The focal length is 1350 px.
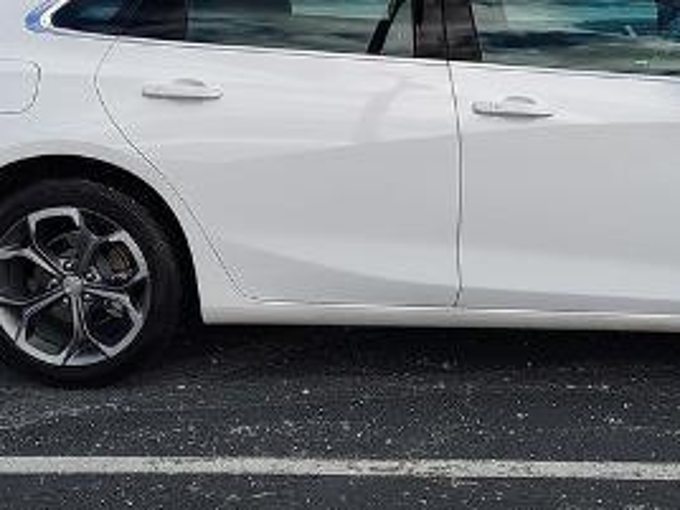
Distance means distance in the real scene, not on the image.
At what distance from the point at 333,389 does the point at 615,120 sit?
4.28 feet

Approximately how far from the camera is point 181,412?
175 inches

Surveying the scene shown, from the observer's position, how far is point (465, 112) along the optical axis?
421 centimetres

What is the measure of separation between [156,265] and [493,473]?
136 cm

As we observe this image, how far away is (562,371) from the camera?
4.65m

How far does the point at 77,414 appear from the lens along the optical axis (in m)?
4.46

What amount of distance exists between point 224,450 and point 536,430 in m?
0.94

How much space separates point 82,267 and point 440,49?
4.52 ft

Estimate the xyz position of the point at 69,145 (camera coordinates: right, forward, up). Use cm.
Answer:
(-86, 444, 35)

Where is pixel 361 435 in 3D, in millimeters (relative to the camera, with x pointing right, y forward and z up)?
(70, 4159, -545)

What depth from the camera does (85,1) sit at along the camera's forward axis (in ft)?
15.1

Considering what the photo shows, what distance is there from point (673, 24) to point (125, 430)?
7.05ft

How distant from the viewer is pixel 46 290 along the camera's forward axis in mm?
4623

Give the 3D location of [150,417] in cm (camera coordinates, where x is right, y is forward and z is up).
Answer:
(-59, 440, -51)

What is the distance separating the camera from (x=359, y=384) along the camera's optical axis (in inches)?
181

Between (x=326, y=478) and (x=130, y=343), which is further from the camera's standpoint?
(x=130, y=343)

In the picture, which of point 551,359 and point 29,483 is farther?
point 551,359

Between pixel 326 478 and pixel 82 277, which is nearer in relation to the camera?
pixel 326 478

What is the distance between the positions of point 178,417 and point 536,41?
1.65 m

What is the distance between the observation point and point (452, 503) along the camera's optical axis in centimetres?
365

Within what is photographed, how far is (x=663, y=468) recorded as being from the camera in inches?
150
